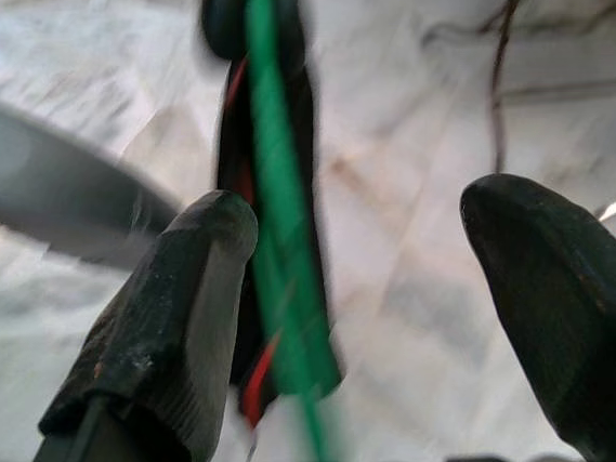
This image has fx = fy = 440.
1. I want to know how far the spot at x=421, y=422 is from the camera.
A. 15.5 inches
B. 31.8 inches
B
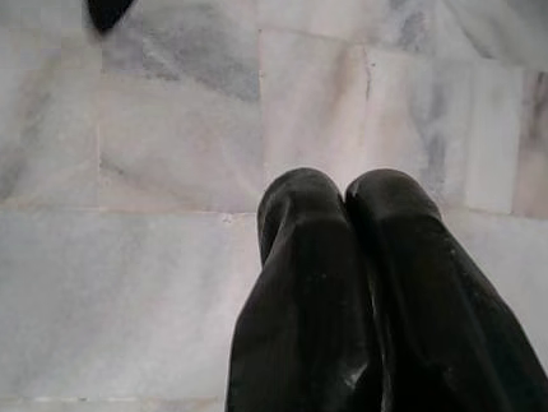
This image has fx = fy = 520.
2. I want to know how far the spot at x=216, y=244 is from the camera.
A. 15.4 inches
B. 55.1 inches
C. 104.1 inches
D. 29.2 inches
D
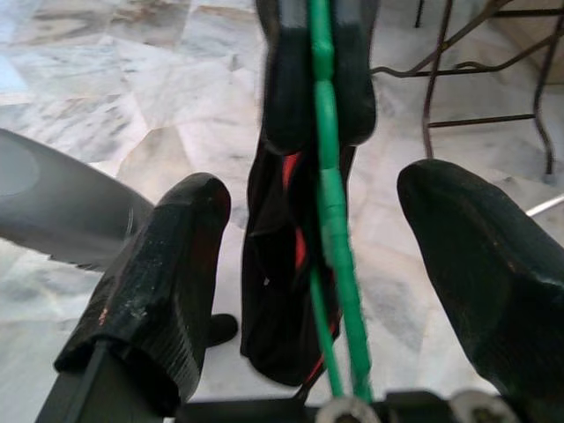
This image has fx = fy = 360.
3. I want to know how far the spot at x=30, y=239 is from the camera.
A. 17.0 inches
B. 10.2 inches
B
